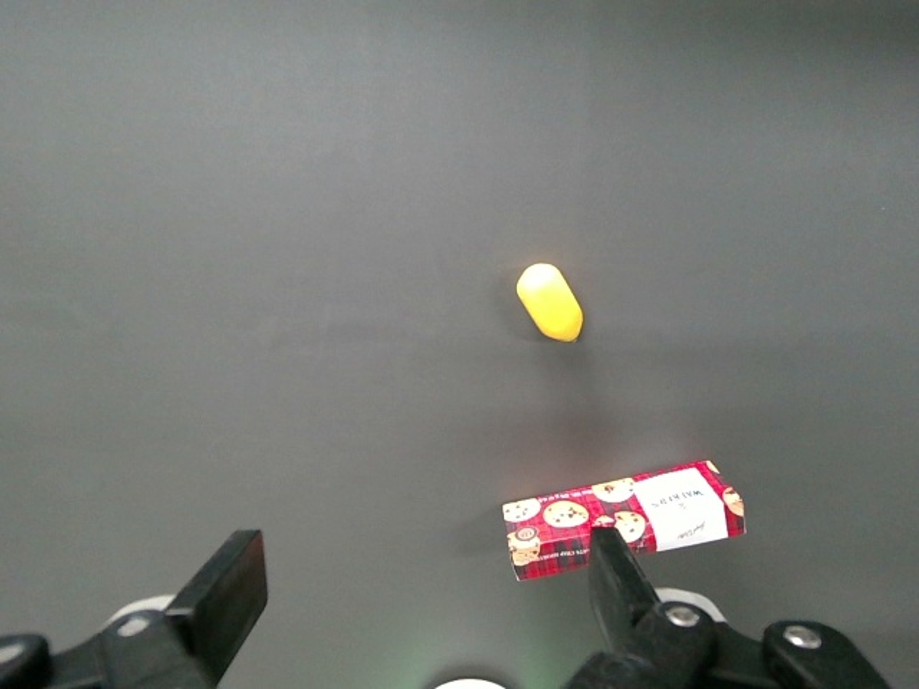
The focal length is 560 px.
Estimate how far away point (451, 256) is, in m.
0.569
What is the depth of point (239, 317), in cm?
58.3
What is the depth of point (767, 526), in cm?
63.8
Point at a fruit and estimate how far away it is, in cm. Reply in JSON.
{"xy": [549, 302], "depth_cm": 53.8}
